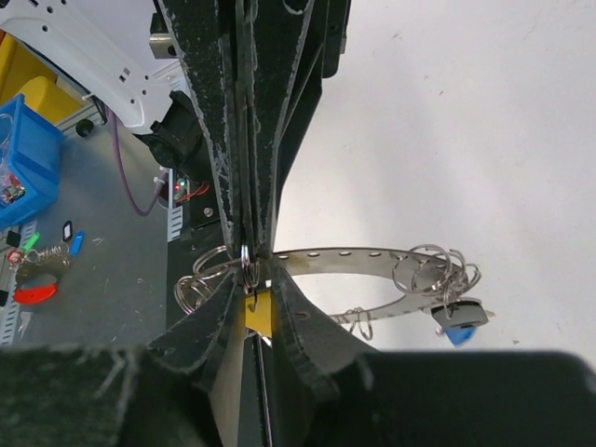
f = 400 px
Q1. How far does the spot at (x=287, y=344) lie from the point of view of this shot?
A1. ~80 mm

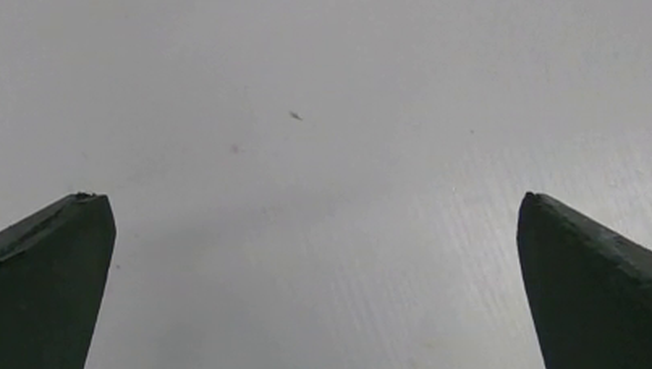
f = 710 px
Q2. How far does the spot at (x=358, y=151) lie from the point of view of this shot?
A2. ~356 mm

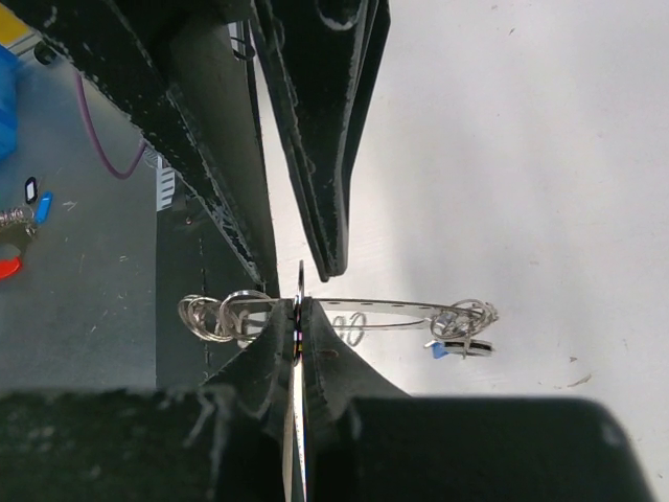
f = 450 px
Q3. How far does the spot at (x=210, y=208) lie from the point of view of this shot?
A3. ~115 mm

